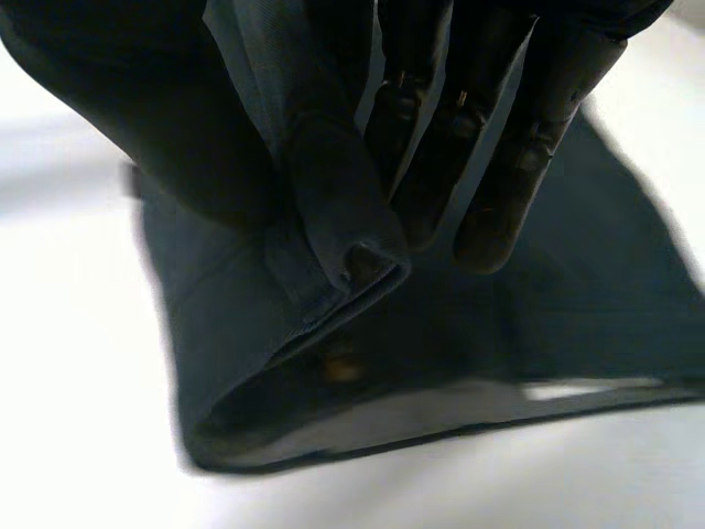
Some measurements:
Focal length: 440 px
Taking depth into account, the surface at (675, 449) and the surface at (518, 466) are 5.1 in apart.
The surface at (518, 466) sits 13.1 in from the camera.
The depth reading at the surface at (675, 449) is 13.5 in.
